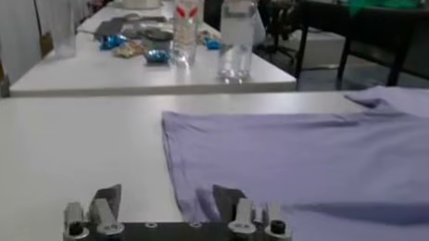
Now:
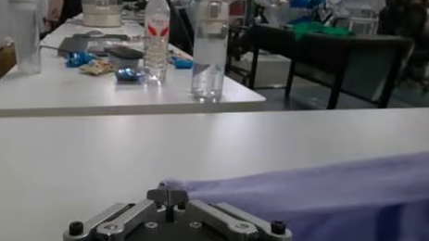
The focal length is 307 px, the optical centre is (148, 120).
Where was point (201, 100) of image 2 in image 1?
[227, 81]
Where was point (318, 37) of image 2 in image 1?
[377, 11]
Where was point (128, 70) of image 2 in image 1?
[156, 52]
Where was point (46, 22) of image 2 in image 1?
[90, 6]
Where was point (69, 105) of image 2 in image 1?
[98, 86]
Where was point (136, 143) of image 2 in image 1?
[155, 122]
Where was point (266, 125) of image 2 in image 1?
[292, 106]
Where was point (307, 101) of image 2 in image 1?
[362, 82]
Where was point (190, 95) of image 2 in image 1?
[216, 76]
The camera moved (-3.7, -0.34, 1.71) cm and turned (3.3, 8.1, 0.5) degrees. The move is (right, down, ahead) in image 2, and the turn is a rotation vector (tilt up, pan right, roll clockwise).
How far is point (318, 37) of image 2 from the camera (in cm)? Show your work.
Match in image 1: (377, 11)
Lens distortion: small
Without the rotation = (377, 11) rotated by (-3.3, -8.1, -0.5) degrees = (312, 37)
Parallax in x = 312 - 318 = -6 px, too small to triangulate
Estimated depth ≈ 226.6 cm
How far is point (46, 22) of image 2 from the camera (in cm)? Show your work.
Match in image 1: (90, 6)
Lens distortion: small
Without the rotation = (90, 6) rotated by (-3.3, -8.1, -0.5) degrees = (44, 23)
Parallax in x = 44 - 46 = -2 px, too small to triangulate
Estimated depth ≈ 418.0 cm
